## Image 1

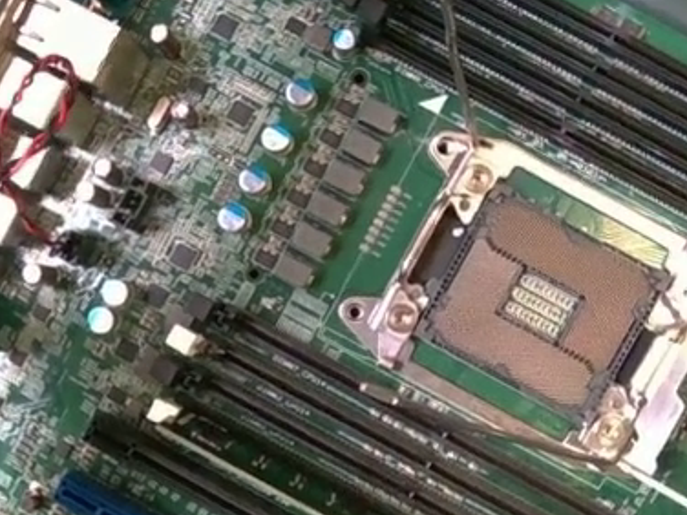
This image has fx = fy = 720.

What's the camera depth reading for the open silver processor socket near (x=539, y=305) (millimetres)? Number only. 216
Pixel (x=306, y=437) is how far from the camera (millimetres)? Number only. 211
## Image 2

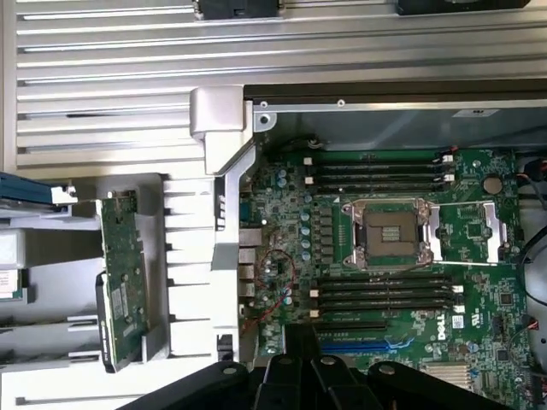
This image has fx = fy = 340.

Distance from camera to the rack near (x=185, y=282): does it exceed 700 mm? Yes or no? no
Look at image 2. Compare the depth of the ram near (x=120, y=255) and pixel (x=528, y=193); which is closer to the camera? ram near (x=120, y=255)
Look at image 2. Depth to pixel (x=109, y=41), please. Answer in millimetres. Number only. 397
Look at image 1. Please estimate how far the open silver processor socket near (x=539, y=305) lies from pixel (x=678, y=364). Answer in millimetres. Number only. 42
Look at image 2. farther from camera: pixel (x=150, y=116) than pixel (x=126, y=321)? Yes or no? yes
